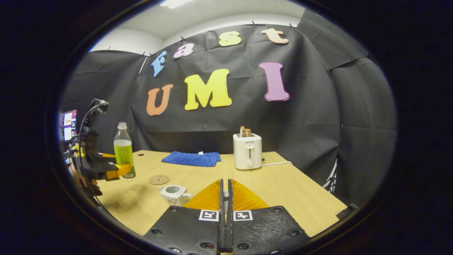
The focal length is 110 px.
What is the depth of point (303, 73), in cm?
52.9
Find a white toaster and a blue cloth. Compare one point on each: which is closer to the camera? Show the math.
White toaster: pixel (246, 144), depth ≈ 47.3 cm
Blue cloth: pixel (194, 159), depth ≈ 62.2 cm
Comparison: 47.3 < 62.2
Closer to the camera: white toaster
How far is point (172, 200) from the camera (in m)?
0.19
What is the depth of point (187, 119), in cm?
78.7
